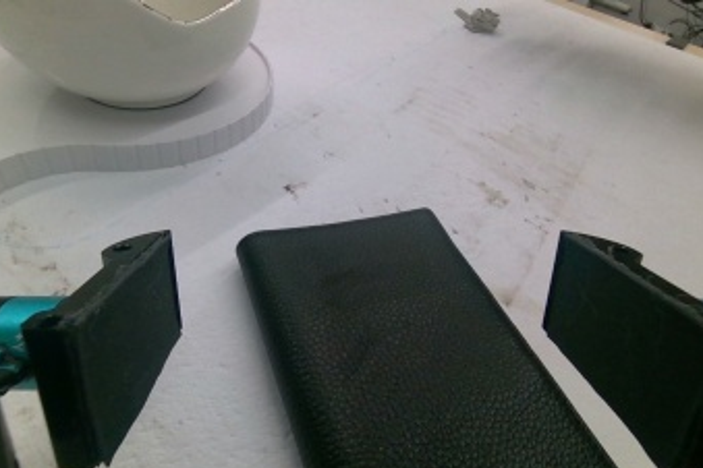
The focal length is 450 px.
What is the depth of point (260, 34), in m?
0.359
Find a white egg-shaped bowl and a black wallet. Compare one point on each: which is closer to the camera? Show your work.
White egg-shaped bowl: pixel (129, 52), depth ≈ 20.0 cm
Black wallet: pixel (432, 413), depth ≈ 14.5 cm
Compare the depths: 14.5 < 20.0
Closer: black wallet
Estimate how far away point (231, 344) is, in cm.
17.3
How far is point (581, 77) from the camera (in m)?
0.396
